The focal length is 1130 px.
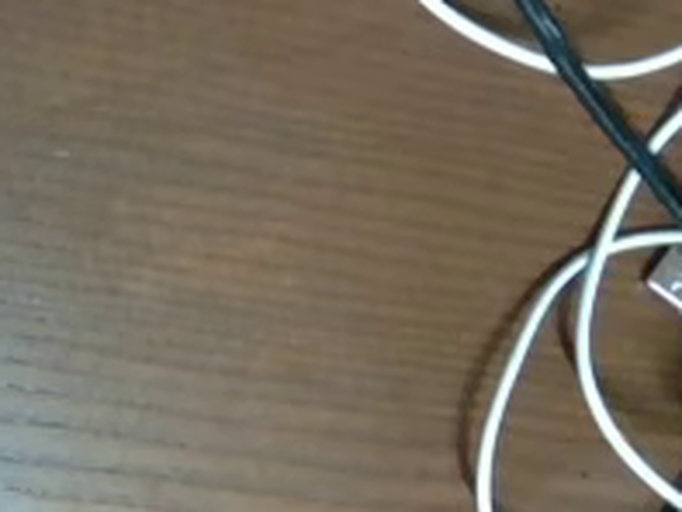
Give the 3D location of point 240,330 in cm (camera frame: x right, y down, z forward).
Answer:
(-2.3, 1.7, 25.2)

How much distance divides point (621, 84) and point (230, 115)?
97 mm

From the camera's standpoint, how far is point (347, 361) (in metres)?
0.27

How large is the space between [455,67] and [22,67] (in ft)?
0.32

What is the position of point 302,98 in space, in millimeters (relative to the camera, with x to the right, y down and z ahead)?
(-9, -34, 248)

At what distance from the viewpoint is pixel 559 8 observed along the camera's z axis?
27.2cm

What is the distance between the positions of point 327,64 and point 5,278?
0.08 m

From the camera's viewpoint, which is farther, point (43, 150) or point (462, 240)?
point (462, 240)

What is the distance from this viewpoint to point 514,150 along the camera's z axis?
10.79 inches

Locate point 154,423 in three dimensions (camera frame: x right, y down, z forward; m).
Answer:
(-0.042, 0.037, 0.247)

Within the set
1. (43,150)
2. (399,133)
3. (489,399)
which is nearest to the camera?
(43,150)

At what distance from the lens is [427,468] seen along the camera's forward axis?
283 millimetres

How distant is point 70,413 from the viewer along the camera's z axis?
0.781 feet

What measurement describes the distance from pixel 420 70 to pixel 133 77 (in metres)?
0.07

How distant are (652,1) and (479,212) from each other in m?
0.06

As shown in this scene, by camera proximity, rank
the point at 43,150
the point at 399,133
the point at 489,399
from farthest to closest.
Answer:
the point at 489,399, the point at 399,133, the point at 43,150

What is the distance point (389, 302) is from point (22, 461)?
3.60 inches

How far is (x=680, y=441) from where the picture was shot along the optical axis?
1.034ft

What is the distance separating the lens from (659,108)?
0.29 metres

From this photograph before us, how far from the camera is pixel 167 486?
0.25 m

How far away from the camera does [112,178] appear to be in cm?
23.2

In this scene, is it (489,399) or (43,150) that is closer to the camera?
(43,150)
